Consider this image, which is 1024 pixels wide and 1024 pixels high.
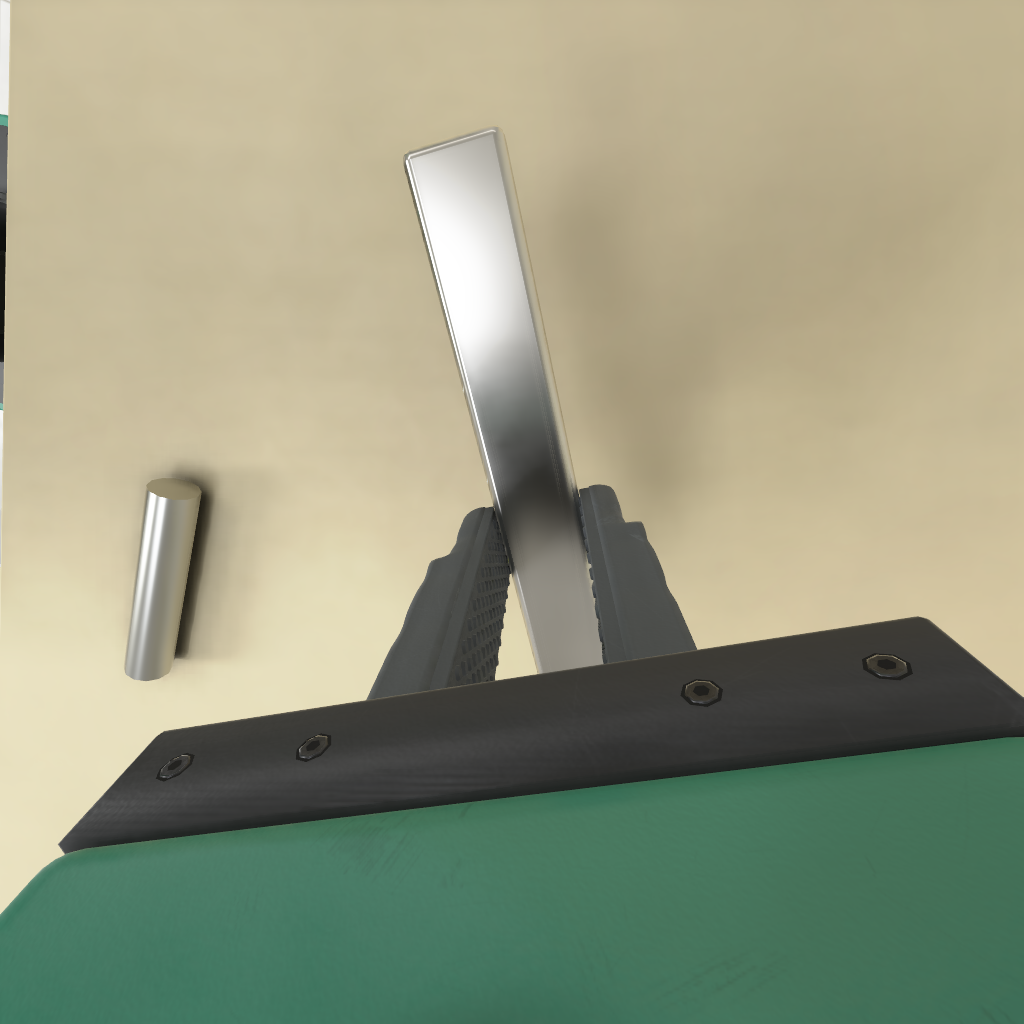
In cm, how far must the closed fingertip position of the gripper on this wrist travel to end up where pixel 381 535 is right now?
13.2

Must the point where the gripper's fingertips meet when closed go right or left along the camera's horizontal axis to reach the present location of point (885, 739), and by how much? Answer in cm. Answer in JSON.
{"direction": "right", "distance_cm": 2.6}

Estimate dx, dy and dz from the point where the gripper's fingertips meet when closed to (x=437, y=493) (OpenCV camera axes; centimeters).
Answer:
(-4.9, -1.5, 9.3)

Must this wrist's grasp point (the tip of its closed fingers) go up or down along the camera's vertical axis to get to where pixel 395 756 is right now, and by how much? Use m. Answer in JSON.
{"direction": "down", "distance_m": 0.024}

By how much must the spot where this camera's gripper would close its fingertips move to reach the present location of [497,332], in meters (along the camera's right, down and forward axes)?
(-0.015, -0.057, -0.030)

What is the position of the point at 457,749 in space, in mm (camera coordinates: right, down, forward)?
(-7, 29, 65)

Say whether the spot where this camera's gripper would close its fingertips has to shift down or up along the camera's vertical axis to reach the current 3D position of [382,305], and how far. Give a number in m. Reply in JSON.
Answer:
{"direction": "up", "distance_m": 0.101}

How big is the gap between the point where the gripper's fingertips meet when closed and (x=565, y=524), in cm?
1.2

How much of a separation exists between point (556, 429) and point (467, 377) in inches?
1.22

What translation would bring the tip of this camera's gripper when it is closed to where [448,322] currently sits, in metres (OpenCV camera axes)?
(-0.029, -0.060, -0.030)

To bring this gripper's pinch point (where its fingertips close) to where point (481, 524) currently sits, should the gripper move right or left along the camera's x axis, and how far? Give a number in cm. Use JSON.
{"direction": "left", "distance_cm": 2.1}

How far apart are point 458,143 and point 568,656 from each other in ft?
0.525

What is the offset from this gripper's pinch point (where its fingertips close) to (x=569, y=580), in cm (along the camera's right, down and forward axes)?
(0.8, 1.7, -0.3)

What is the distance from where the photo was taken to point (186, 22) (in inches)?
8.45

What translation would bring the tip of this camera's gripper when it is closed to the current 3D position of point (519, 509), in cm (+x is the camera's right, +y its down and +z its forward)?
(-0.9, -0.7, -1.1)

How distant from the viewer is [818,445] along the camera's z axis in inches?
10.13

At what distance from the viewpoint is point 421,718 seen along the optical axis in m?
0.072

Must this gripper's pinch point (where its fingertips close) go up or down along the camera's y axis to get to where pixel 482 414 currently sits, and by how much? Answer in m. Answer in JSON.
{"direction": "up", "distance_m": 0.035}

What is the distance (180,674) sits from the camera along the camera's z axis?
0.332 meters

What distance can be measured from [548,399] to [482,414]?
0.020 meters
